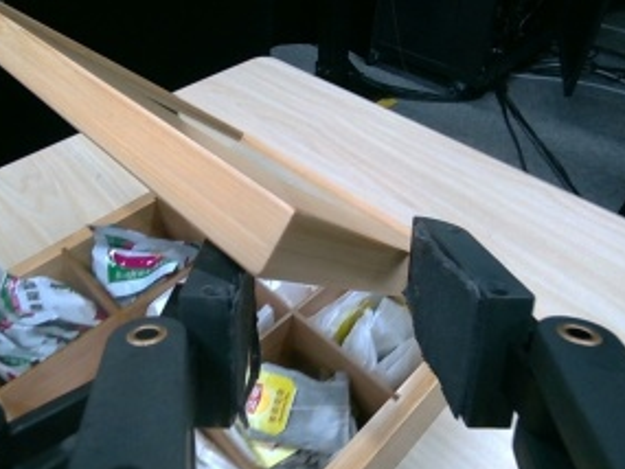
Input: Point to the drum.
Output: I can't tell, because I don't see any drum.
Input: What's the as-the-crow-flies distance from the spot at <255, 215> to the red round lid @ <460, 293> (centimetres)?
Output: I don't see any red round lid in this image.
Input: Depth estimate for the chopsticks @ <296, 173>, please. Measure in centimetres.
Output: I can't see the chopsticks here.
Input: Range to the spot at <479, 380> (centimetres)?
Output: That's 7.6 centimeters.
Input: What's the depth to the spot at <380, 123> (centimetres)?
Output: It's roughly 53.0 centimeters from the lens.
